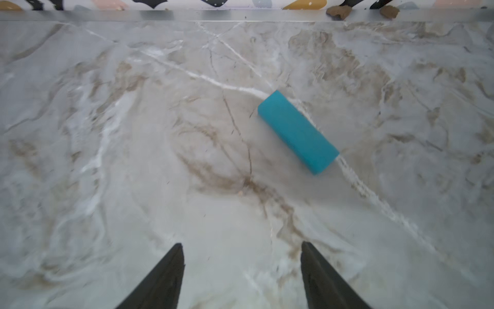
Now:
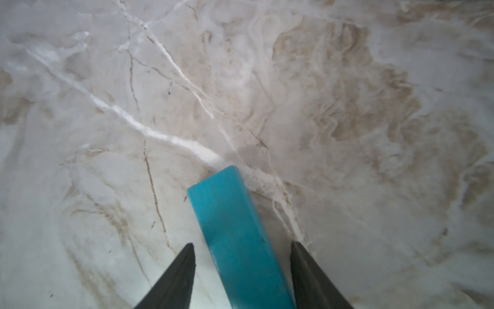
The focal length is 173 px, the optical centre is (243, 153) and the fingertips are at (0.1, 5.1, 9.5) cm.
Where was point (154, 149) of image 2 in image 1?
[229, 94]
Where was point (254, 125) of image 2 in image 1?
[283, 77]
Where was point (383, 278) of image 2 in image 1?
[356, 137]
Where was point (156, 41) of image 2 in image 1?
[224, 43]
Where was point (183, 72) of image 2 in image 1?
[242, 56]
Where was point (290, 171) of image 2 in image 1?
[305, 96]
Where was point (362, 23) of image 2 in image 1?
[328, 31]
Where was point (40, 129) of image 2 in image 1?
[153, 91]
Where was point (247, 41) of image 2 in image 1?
[274, 40]
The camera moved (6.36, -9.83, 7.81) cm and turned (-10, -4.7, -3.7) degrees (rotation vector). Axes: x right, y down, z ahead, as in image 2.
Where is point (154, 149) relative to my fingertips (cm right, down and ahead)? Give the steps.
Match in image 1: (229, 94)
Lens distortion: small
Without the rotation = (229, 94) rotated by (10, 4.7, 3.7) degrees = (248, 58)
Parallax in x = 248 − 154 = 94 px
Pixels from centre = 248 − 243 = 5 px
Depth = (focal length × move right − pixels from centre × move ahead) ÷ parallax = (173 × 6.36 − 5 × 7.81) ÷ 94 = (1100.28 − 39.05) ÷ 94 = 1061.23 ÷ 94 = 11.3 cm
Right of the camera = (x − centre x) × depth ÷ focal length = (154 − 243) × 11.3 ÷ 173 = -5.8 cm
Down from the camera = (y − centre y) × depth ÷ focal length = (149 − 153) × 11.3 ÷ 173 = -0.3 cm
Offset = (right, down, depth) − fingertips = (-5.8, -0.3, 11.3) − (0.1, 5.1, 9.5) = (-5.9, -5.4, 1.8) cm
If I closed now, would that point be between the fingertips? no
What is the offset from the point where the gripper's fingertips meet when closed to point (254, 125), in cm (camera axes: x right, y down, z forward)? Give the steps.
Match in image 1: (283, 77)
Lens distortion: small, but non-square pixels can throw off triangulation
Depth ≈ 10.6 cm
Right of the camera = (x − centre x) × depth ÷ focal length = (254 − 243) × 10.6 ÷ 173 = 0.7 cm
Down from the camera = (y − centre y) × depth ÷ focal length = (125 − 153) × 10.6 ÷ 173 = -1.7 cm
Offset = (right, down, depth) − fingertips = (0.7, -1.7, 10.6) − (0.1, 5.1, 9.5) = (0.6, -6.8, 1.1) cm
If I closed now, would that point be between the fingertips? no
